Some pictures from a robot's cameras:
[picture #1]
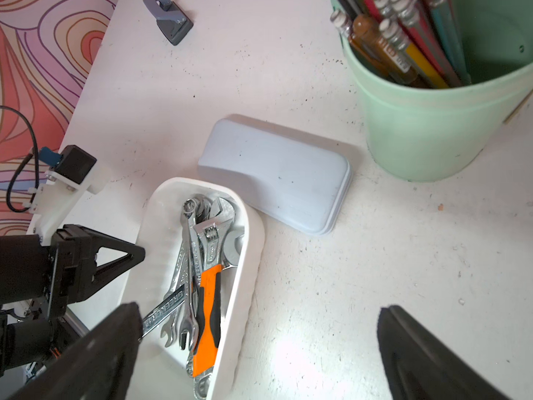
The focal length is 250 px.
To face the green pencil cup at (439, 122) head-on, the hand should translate 3.9 inches right and 2.0 inches up.
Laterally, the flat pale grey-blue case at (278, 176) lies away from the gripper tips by 0.5 inches right.
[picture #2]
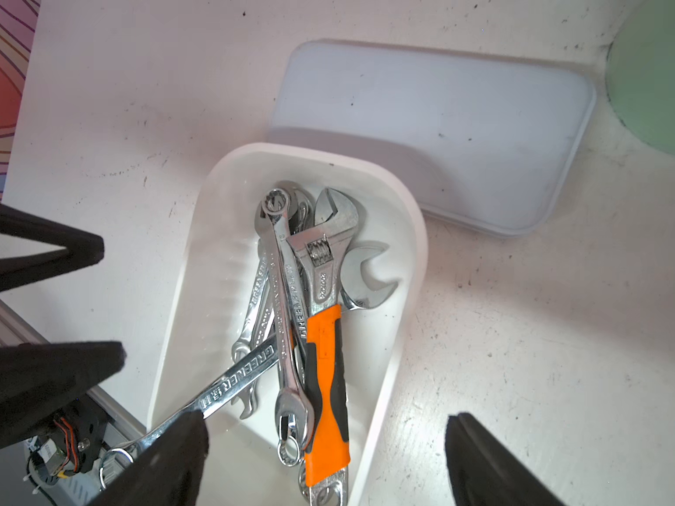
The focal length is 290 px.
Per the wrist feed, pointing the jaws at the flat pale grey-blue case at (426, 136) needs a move up.
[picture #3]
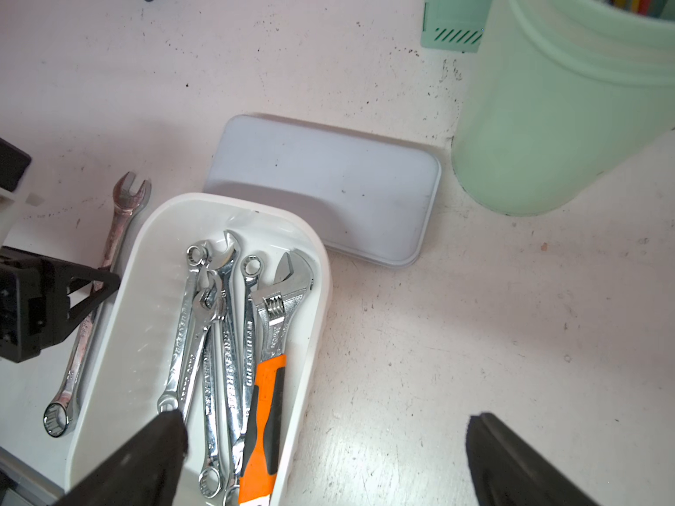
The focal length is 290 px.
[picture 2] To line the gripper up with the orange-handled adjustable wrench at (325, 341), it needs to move 0.3 inches left.
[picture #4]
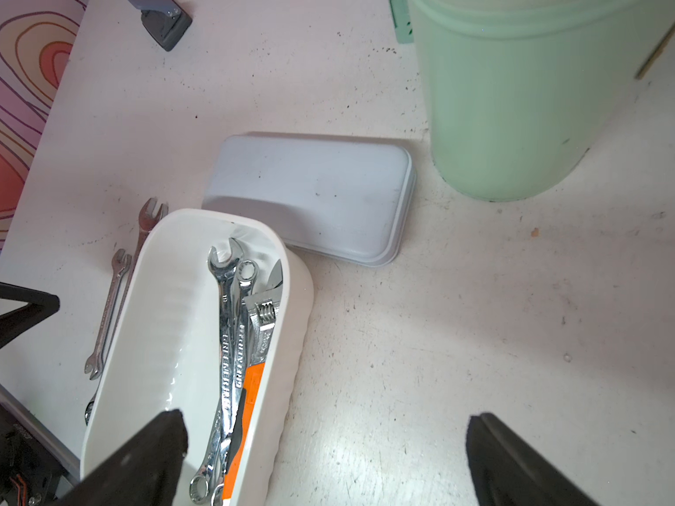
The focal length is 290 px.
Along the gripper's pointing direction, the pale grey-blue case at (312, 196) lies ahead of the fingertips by 7.5 inches.
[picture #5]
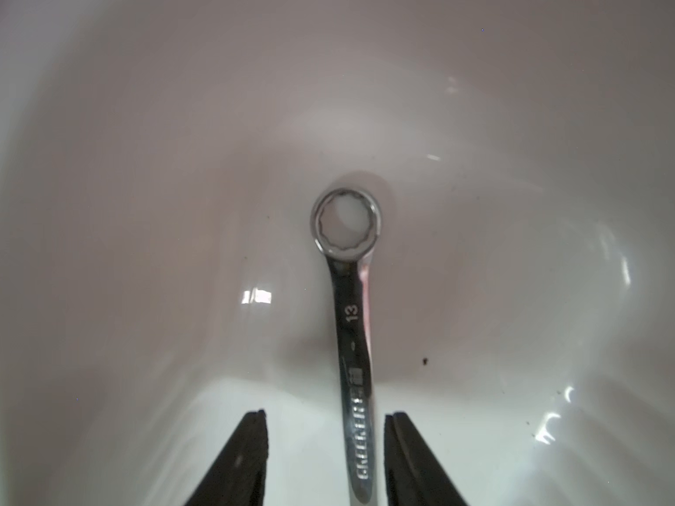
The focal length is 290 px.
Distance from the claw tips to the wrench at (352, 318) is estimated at 1.4 inches.
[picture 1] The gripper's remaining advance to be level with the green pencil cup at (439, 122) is 3.1 inches.
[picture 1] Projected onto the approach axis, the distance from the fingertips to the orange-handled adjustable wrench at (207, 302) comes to 5.3 inches.
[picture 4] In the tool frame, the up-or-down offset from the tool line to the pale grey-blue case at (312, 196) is 0.8 inches up.
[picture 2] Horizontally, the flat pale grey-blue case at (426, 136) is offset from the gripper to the right.
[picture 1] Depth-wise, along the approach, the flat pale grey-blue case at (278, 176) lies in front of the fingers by 8.2 inches.
